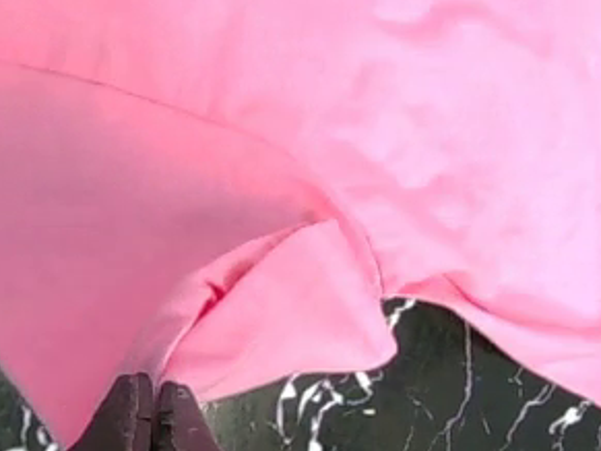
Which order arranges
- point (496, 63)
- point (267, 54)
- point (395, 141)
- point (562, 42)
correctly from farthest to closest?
point (562, 42) > point (496, 63) > point (395, 141) > point (267, 54)

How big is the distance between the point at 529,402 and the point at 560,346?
33 millimetres

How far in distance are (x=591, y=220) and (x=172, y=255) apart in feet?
0.736

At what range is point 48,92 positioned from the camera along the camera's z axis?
0.252m

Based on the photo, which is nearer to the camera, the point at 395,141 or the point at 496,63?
the point at 395,141

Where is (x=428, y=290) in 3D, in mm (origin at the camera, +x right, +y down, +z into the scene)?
(53, 28, 352)

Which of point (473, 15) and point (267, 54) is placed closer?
point (267, 54)

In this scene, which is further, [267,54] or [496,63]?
[496,63]

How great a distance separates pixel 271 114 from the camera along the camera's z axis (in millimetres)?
299

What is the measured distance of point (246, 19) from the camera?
0.288m

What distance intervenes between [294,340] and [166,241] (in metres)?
0.055

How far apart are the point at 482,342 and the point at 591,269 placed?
0.228ft

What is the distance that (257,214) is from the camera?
0.297 metres

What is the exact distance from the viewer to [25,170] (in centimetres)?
24.7

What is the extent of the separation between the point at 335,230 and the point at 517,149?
0.377 ft

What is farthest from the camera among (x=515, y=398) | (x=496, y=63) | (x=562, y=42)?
(x=515, y=398)

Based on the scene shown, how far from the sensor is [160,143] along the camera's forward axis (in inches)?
10.80

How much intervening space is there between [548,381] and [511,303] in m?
0.062

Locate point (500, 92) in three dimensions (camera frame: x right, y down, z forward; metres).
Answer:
(0.082, -0.055, 0.361)

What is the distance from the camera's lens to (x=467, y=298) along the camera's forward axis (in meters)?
0.368

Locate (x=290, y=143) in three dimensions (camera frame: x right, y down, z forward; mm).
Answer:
(-5, -30, 305)

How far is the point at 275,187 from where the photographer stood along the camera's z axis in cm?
30.2

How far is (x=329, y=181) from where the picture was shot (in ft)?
1.039
